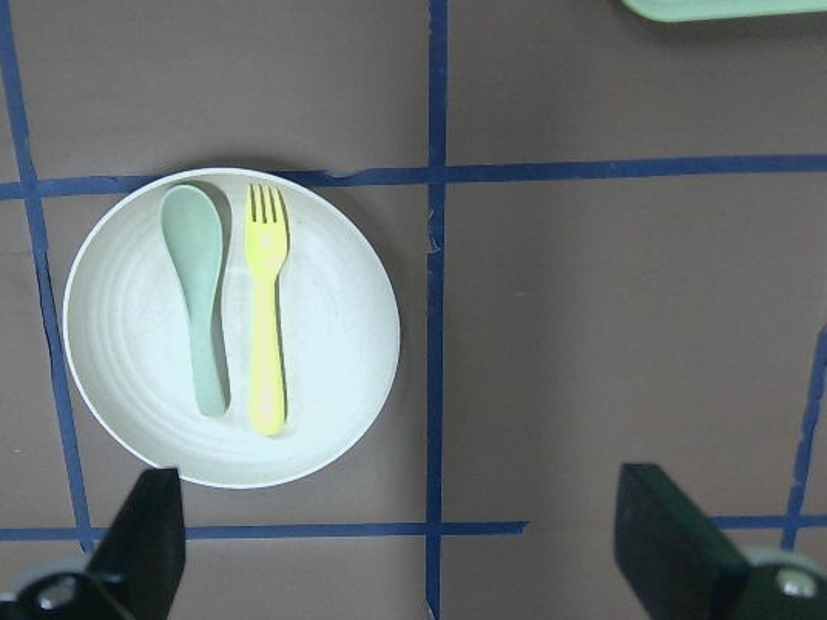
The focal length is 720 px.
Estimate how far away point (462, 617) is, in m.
0.510
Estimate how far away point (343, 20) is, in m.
0.394
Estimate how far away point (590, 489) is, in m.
0.477
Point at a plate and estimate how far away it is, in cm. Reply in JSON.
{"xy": [125, 335], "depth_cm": 44.9}
